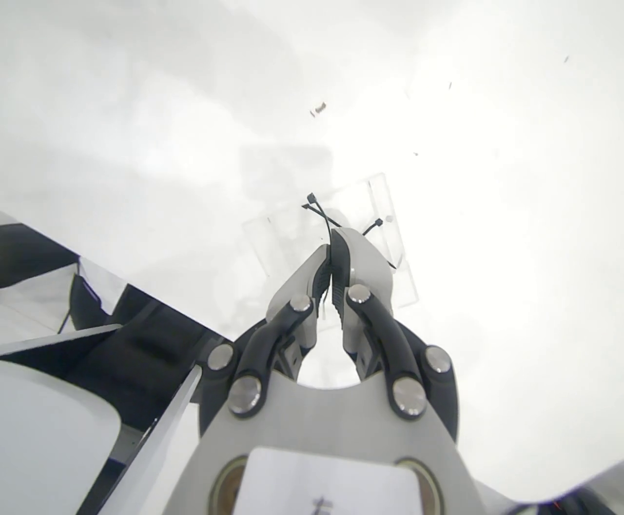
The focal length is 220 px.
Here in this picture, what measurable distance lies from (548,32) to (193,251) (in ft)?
0.977

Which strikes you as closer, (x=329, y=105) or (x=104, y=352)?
(x=329, y=105)

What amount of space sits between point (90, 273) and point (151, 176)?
0.568 m

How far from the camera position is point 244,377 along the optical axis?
0.061 metres

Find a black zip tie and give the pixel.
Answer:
(316,208)

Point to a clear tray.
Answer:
(390, 206)

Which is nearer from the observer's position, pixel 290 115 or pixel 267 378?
pixel 267 378

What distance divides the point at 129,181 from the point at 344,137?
16.3cm

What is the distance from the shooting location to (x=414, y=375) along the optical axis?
0.200 feet

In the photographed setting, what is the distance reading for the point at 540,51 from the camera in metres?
0.147

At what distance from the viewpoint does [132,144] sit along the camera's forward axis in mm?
156

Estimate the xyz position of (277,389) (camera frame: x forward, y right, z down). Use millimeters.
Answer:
(61, -15, 42)

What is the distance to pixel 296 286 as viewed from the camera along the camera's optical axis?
0.312 ft

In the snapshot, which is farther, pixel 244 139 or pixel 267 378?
pixel 244 139

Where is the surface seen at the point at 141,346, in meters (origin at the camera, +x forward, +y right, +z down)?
(0.440, -0.382, 0.213)

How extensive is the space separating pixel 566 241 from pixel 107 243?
37.7 centimetres

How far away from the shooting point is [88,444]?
0.531 ft

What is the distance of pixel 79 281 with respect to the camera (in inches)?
20.08

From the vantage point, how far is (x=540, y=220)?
178mm
